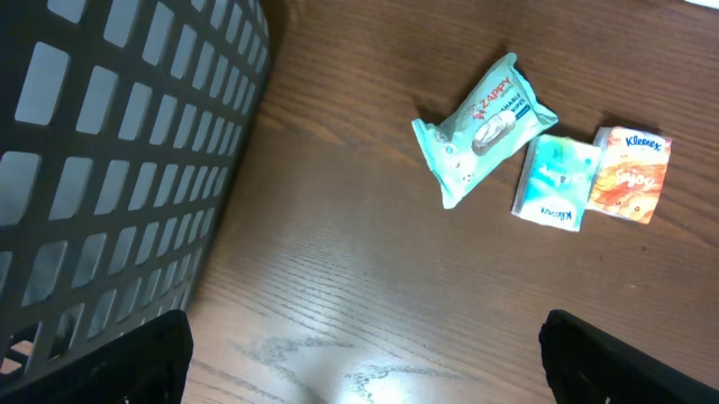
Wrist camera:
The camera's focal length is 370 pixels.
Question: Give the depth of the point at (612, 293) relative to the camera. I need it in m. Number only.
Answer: 0.331

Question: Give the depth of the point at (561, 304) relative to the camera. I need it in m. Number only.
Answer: 0.334

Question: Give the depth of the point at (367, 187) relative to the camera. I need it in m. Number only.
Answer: 0.344

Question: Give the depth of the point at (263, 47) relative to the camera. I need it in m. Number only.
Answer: 0.291

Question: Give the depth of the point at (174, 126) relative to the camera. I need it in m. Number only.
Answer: 0.199

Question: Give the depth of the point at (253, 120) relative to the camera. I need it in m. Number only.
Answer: 0.350

